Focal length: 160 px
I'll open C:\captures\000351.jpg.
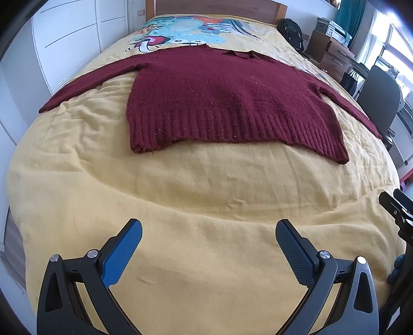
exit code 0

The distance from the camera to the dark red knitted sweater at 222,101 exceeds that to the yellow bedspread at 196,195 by 2.9 inches.
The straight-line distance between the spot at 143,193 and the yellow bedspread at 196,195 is 2.5 inches.
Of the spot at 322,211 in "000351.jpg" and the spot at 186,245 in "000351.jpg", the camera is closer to the spot at 186,245 in "000351.jpg".
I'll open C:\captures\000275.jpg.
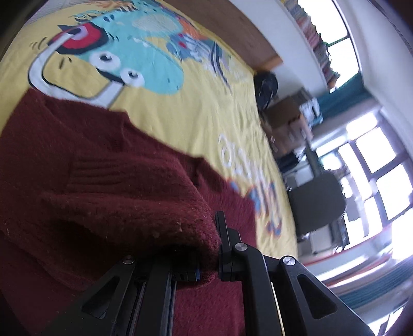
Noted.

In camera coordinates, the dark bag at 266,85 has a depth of 53.2 inches.
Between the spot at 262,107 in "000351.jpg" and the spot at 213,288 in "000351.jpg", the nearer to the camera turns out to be the spot at 213,288 in "000351.jpg".
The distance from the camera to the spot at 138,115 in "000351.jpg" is 8.7 inches.
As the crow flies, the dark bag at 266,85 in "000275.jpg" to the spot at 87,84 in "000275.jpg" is 61.3 inches.
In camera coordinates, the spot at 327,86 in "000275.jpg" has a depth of 55.4 inches.
